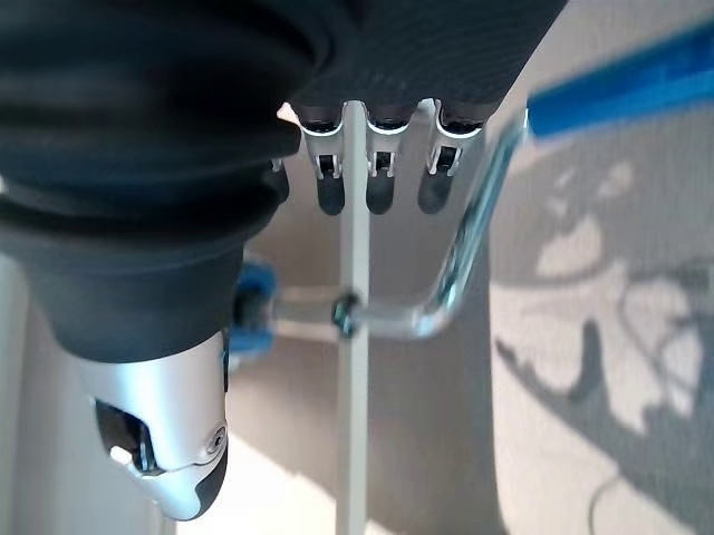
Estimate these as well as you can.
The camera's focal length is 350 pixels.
Prompt: Is the surface at 136,123 farther from the camera than the surface at 509,81, or is it the other way around? Return JSON.
Response: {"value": "surface at 509,81"}

Prompt: Is the surface at 531,291 farther from the camera than the surface at 382,124, or is it the other way around? Return JSON.
Response: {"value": "surface at 531,291"}

Prompt: Depth reading at the surface at 387,85 (cm)? Return JSON.
Response: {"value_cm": 9}

Prompt: Tell me how far into the scene the surface at 147,344 sits, measured from the camera. In cm, please. Return JSON.
Response: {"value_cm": 9}

Prompt: what depth is the surface at 92,333 at
In cm, please. Return JSON.
Response: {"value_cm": 9}

Prompt: The surface at 382,124 from the surface at 92,333, distance (cm)? Return JSON.
Response: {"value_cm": 12}

